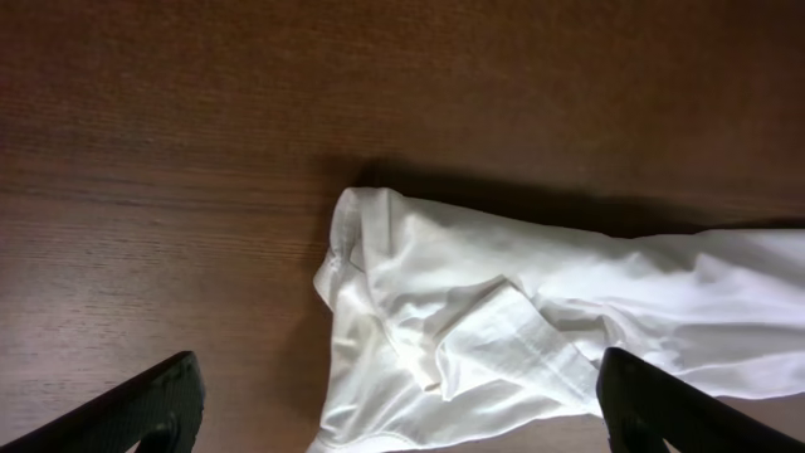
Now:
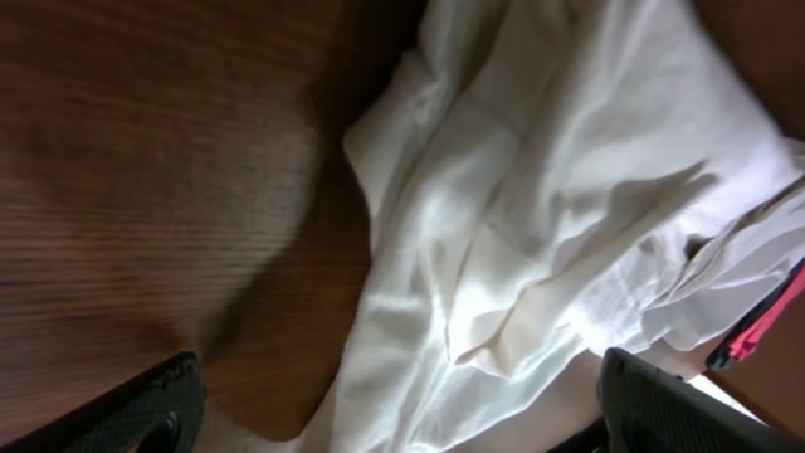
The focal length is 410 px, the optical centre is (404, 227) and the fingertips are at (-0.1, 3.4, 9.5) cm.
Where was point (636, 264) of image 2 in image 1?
[545, 333]
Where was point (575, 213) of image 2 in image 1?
[417, 304]
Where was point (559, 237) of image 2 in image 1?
[414, 317]
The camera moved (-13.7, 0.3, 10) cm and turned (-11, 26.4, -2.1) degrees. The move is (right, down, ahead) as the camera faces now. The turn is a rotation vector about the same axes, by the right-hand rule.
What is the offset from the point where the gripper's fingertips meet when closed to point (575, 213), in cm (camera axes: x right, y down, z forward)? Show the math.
Match in image 1: (417, 304)
Lens distortion: small
Corrected for the turn = (417, 304) rotated by (11, -26.4, 2.1) degrees = (216, 223)
Parallax in x = 216 - 575 = -359 px
Pixels from centre = 216 - 404 = -188 px
Depth = (focal length · move right - pixels from centre · move ahead) / parallax = (410 · (-13.7) - (-188) · 10) / (-359) = (-5617 - (-1880)) / (-359) = -3737 / (-359) = 10.4 cm
Right of the camera = (x - centre x) · depth / focal length = (575 - 404) · 10.4 / 410 = 4.3 cm
Down from the camera = (y - centre y) · depth / focal length = (213 - 227) · 10.4 / 410 = -0.4 cm
From the fingertips = (right, down, depth) - fingertips = (4.3, -0.4, 10.4) - (-0.1, 3.4, 9.5) = (4.4, -3.8, 0.9) cm
If I closed now, would that point be between the fingertips? no
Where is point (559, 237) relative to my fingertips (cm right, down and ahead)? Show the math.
Match in image 1: (414, 317)
Lens distortion: small
Corrected for the turn = (414, 317) rotated by (11, -26.4, 2.1) degrees = (212, 237)
Parallax in x = 212 - 559 = -347 px
Pixels from centre = 212 - 404 = -192 px
Depth = (focal length · move right - pixels from centre · move ahead) / parallax = (410 · (-13.7) - (-192) · 10) / (-347) = (-5617 - (-1920)) / (-347) = -3697 / (-347) = 10.7 cm
Right of the camera = (x - centre x) · depth / focal length = (559 - 404) · 10.7 / 410 = 4.0 cm
Down from the camera = (y - centre y) · depth / focal length = (237 - 227) · 10.7 / 410 = 0.3 cm
From the fingertips = (right, down, depth) - fingertips = (4.0, 0.3, 10.7) - (-0.1, 3.4, 9.5) = (4.1, -3.1, 1.2) cm
If I closed now, would that point be between the fingertips? no
